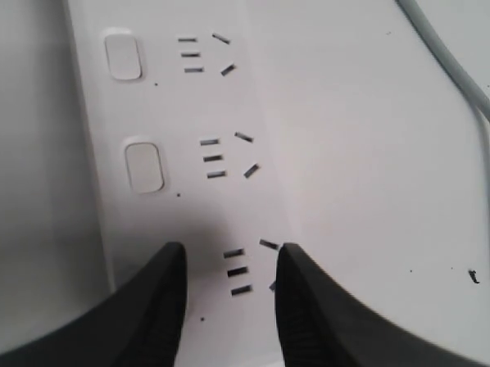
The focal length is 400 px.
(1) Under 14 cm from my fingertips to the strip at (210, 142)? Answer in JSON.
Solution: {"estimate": true}
